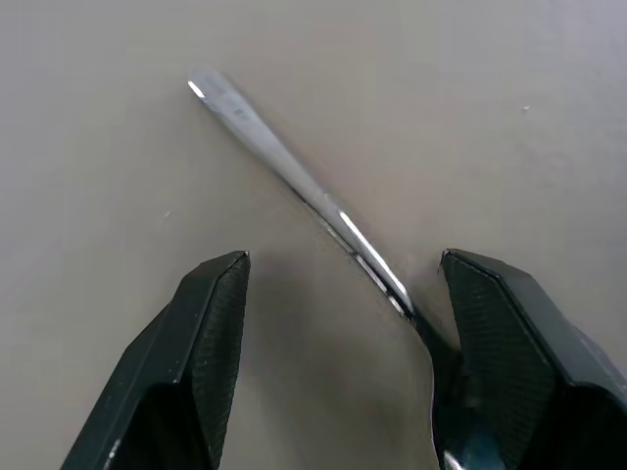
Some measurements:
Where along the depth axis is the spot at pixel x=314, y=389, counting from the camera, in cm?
9.7cm
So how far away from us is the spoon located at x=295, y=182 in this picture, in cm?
10.8cm
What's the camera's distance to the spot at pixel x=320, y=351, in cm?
9.9cm
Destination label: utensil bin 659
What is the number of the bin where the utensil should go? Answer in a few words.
Bin 659
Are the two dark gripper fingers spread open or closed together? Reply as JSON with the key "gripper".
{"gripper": "open"}
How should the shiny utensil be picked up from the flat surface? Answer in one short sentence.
Line the fingers up on either side of its slim handle and close them firmly so it doesn't slip.
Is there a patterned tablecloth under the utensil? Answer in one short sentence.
No, the surface under it is plain.
